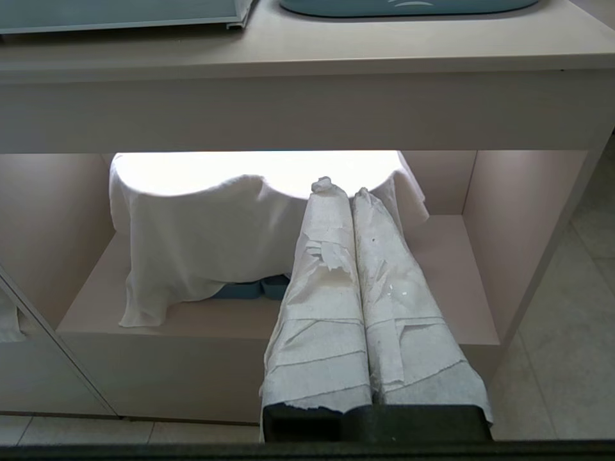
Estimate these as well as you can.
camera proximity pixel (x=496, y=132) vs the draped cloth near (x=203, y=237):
Pixel (x=496, y=132)
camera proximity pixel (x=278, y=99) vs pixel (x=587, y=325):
Pixel (x=278, y=99)
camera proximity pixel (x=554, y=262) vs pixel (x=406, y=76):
Pixel (x=406, y=76)
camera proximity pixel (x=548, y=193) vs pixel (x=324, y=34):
Pixel (x=324, y=34)
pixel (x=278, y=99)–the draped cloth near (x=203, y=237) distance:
14 in
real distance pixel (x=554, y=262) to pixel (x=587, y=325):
9 in
